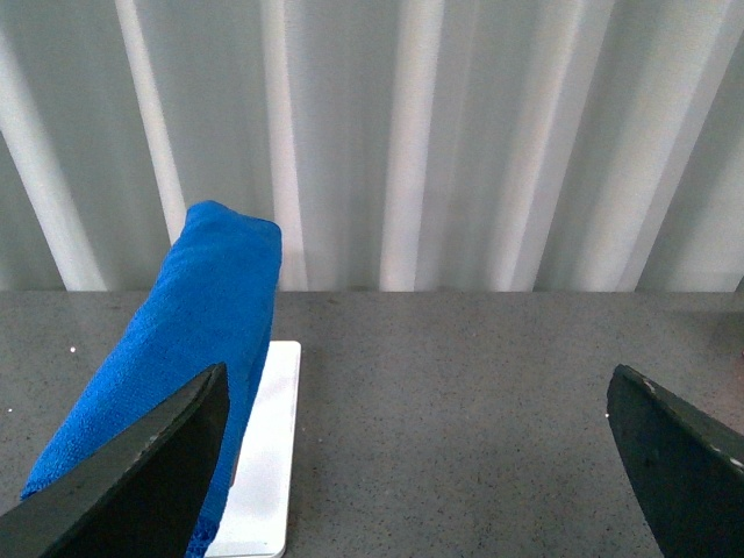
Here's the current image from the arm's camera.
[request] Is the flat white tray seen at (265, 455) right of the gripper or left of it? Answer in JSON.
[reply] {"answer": "left"}
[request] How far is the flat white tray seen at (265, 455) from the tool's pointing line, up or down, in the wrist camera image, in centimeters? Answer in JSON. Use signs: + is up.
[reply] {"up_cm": -27.0}
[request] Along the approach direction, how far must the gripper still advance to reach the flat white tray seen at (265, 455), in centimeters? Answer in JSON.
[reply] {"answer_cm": 20.7}
